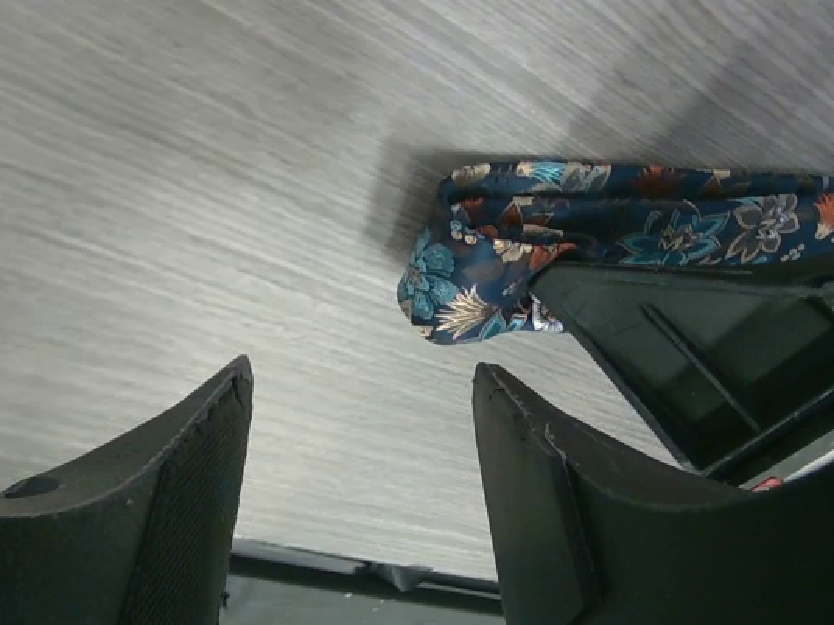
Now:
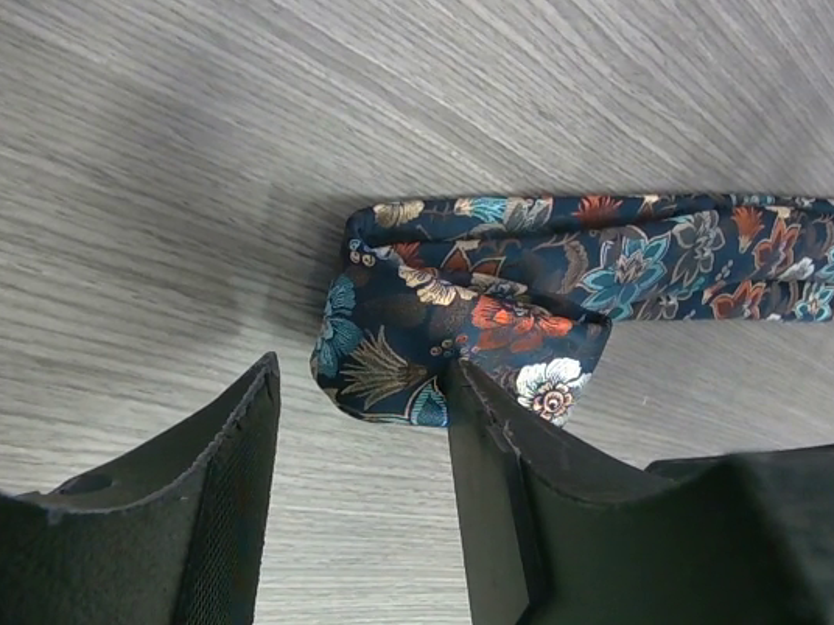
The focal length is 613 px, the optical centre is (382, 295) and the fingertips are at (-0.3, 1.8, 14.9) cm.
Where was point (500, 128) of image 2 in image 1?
[580, 92]
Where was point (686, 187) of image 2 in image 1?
[780, 161]
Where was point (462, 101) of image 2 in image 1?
[546, 67]
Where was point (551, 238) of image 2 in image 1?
[601, 201]
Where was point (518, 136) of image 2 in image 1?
[598, 100]
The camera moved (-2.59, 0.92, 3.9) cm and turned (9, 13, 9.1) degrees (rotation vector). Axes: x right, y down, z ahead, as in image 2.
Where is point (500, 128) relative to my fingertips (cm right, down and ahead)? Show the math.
Same point in image 1: (580, 92)
Lens distortion: small
Without the rotation = (580, 92) rotated by (-9, -13, -9.1) degrees = (406, 184)
Parallax in x = 406 - 500 = -94 px
Pixels from centre = 406 - 382 = 24 px
Depth = (focal length * move right - pixels from centre * move ahead) / parallax = (613 * (-2.59) - 24 * 3.9) / (-94) = (-1587.67 - 93.6) / (-94) = -1681.27 / (-94) = 17.9 cm
Right of the camera = (x - centre x) * depth / focal length = (500 - 382) * 17.9 / 613 = 3.4 cm
Down from the camera = (y - centre y) * depth / focal length = (128 - 295) * 17.9 / 613 = -4.9 cm
From the fingertips = (right, down, depth) - fingertips = (3.4, -4.9, 17.9) - (-0.3, 1.8, 14.9) = (3.7, -6.7, 3.0) cm
Between the fingers? no
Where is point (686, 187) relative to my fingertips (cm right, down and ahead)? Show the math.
Same point in image 1: (780, 161)
Lens distortion: small
Without the rotation = (780, 161) rotated by (-9, -13, -9.1) degrees = (583, 225)
Parallax in x = 583 - 686 = -103 px
Pixels from centre = 583 - 382 = 201 px
Depth = (focal length * move right - pixels from centre * move ahead) / parallax = (613 * (-2.59) - 201 * 3.9) / (-103) = (-1587.67 - 783.9) / (-103) = -2371.57 / (-103) = 23.0 cm
Right of the camera = (x - centre x) * depth / focal length = (686 - 382) * 23.0 / 613 = 11.4 cm
Down from the camera = (y - centre y) * depth / focal length = (187 - 295) * 23.0 / 613 = -4.1 cm
From the fingertips = (right, down, depth) - fingertips = (11.4, -4.1, 23.0) - (-0.3, 1.8, 14.9) = (11.7, -5.9, 8.1) cm
Between the fingers? no
